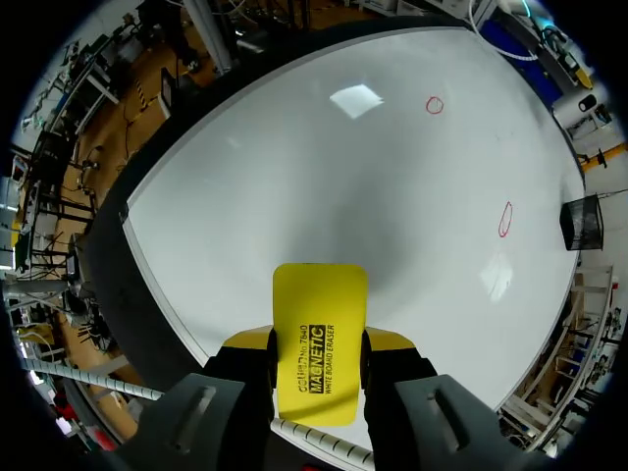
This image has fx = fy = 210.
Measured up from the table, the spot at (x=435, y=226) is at 0.0in.
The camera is 6.6in above the table.
